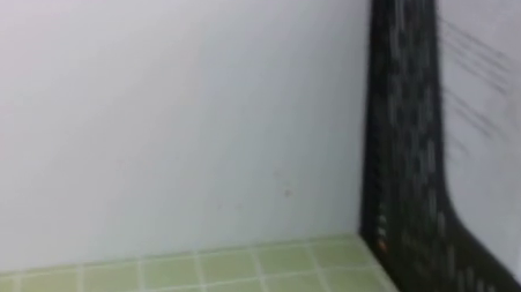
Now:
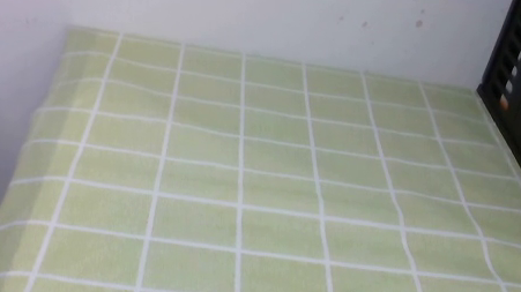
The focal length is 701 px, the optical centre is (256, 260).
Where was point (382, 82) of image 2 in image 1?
[271, 251]
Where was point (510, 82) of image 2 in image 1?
[381, 228]
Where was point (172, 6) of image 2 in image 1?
[61, 235]
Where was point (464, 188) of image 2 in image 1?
out of view
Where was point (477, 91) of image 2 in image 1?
[358, 234]
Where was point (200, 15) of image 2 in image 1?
[89, 236]
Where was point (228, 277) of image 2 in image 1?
out of view
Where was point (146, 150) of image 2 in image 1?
out of view
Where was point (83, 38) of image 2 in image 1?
out of view
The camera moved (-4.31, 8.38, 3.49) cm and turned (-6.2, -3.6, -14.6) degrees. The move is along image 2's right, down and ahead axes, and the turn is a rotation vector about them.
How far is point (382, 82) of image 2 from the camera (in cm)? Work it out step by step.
In image 1: (271, 251)
Lens distortion: small
Without the rotation = (271, 251) rotated by (6.2, 3.6, 14.6) degrees = (326, 185)
Disparity in y = 185 − 82 = 103 px
Pixels from centre = 185 − 260 = -75 px
Depth = (focal length × move down − pixels from centre × move ahead) ÷ disparity = (701 × 8.38 − (-75) × 3.49) ÷ 103 = (5874.38 − (-261.75)) ÷ 103 = 6136.13 ÷ 103 = 59.6 cm
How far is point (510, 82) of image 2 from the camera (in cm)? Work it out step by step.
In image 1: (381, 228)
Lens distortion: small
Without the rotation = (381, 228) rotated by (6.2, 3.6, 14.6) degrees = (442, 190)
Disparity in y = 190 − 82 = 108 px
Pixels from centre = 190 − 260 = -70 px
Depth = (focal length × move down − pixels from centre × move ahead) ÷ disparity = (701 × 8.38 − (-70) × 3.49) ÷ 108 = (5874.38 − (-244.3)) ÷ 108 = 6118.68 ÷ 108 = 56.7 cm
